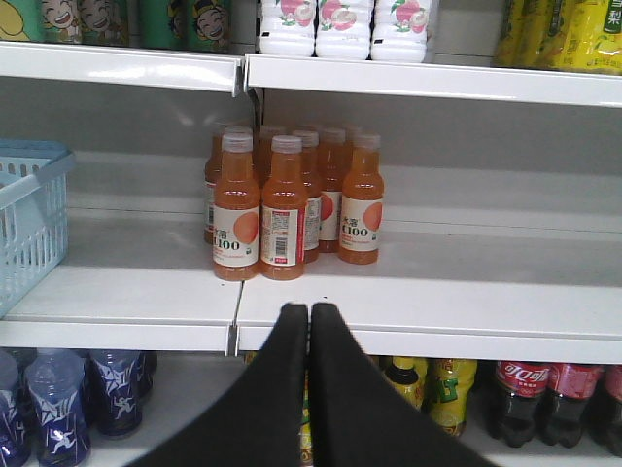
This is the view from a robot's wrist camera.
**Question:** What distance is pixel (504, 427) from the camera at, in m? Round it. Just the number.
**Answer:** 0.80

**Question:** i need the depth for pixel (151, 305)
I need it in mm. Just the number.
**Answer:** 595

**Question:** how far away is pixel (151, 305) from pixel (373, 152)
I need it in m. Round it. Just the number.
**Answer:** 0.37

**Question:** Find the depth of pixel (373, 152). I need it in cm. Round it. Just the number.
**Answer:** 71

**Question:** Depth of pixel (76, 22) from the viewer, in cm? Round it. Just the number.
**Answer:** 57

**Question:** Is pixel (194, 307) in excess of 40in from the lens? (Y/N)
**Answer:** N

